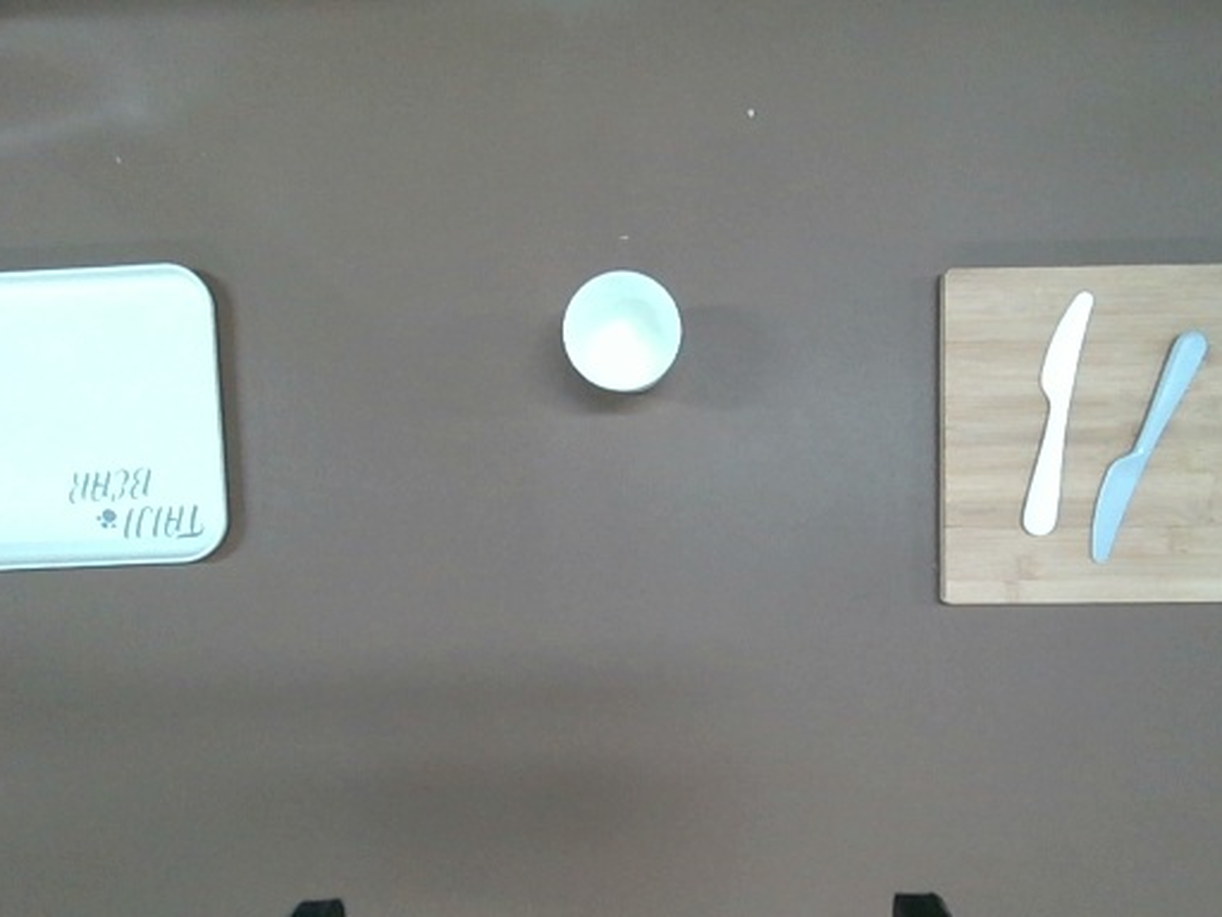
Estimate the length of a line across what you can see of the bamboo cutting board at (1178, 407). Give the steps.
True size ≈ 23.6 cm
Opposite edges: (1177, 267), (1180, 601)
Apparent size = √((1180 - 1177)² + (601 - 267)²) = 334 px
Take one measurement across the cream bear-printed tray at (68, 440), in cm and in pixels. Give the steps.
True size ≈ 22.0 cm
Opposite edges: (58, 271), (70, 565)
Apparent size = √((70 - 58)² + (565 - 271)²) = 294 px
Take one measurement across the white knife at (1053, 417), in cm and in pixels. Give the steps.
True size ≈ 16.9 cm
Opposite edges: (1034, 532), (1074, 297)
Apparent size = √((1074 - 1034)² + (532 - 297)²) = 238 px
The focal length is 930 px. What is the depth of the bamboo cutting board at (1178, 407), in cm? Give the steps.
Distance = focal length · true size / apparent size = 930 · 23.6 / 334 = 65.7 cm
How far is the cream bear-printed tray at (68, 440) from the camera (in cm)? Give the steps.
Distance = focal length · true size / apparent size = 930 · 22.0 / 294 = 69.6 cm
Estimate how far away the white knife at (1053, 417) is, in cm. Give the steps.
Distance = focal length · true size / apparent size = 930 · 16.9 / 238 = 66.0 cm
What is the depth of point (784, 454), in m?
0.676
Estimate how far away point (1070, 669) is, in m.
0.675
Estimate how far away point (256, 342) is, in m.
0.686
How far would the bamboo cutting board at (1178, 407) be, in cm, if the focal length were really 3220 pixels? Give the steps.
Distance = focal length · true size / apparent size = 3220 · 23.6 / 334 = 227.5 cm
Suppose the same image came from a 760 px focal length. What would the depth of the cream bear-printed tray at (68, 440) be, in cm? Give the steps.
Distance = focal length · true size / apparent size = 760 · 22.0 / 294 = 56.9 cm
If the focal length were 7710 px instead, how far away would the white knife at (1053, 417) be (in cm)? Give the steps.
Distance = focal length · true size / apparent size = 7710 · 16.9 / 238 = 547.5 cm
